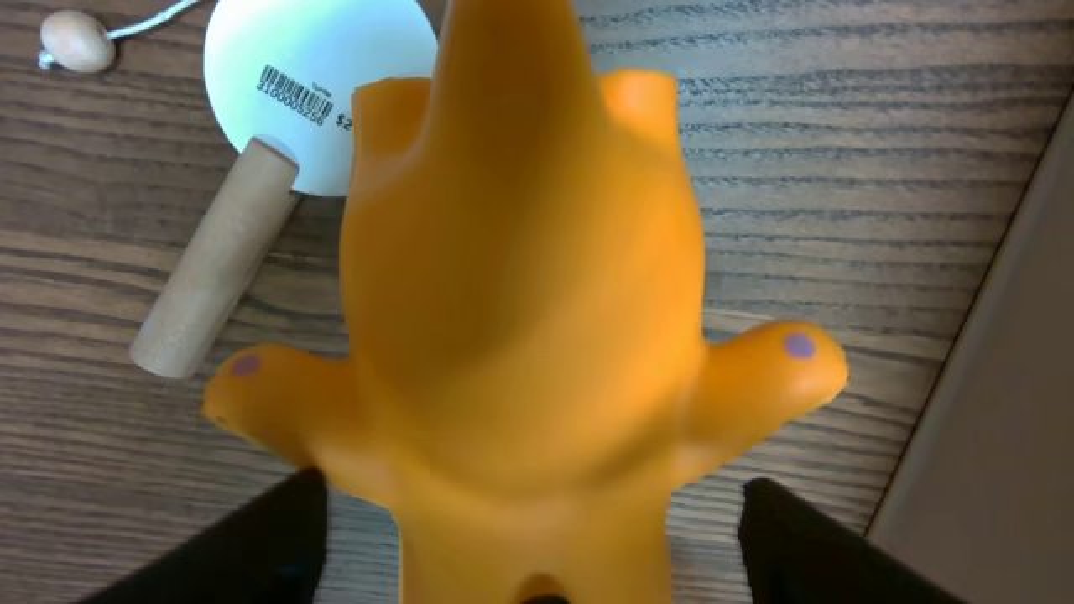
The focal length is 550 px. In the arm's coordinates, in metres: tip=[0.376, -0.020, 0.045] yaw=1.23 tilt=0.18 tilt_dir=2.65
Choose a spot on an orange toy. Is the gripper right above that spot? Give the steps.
Orange toy: at (537, 336)
Going straight down, the gripper lands at: (533, 496)
Gap right in the image ≈ 0.000 m
Gap up in the image ≈ 0.035 m
Image right, in the arm's axes = (cos(yaw), sin(yaw)) = (cos(1.23), sin(1.23)) = (0.334, 0.942)
Image up, in the arm's axes = (-sin(yaw), cos(yaw)) = (-0.942, 0.334)
Move = gap right · image right + gap up · image up = 0.000 · (0.334, 0.942) + 0.035 · (-0.942, 0.334) = (-0.033, 0.012) m
Target = tip + move = (0.376, -0.020) + (-0.033, 0.012) = (0.343, -0.008) m
Distance to move = √((-0.033)² + 0.012²) = 0.035 m
Lined up (within 0.02 m)? 0.035 ≥ 0.02, so no
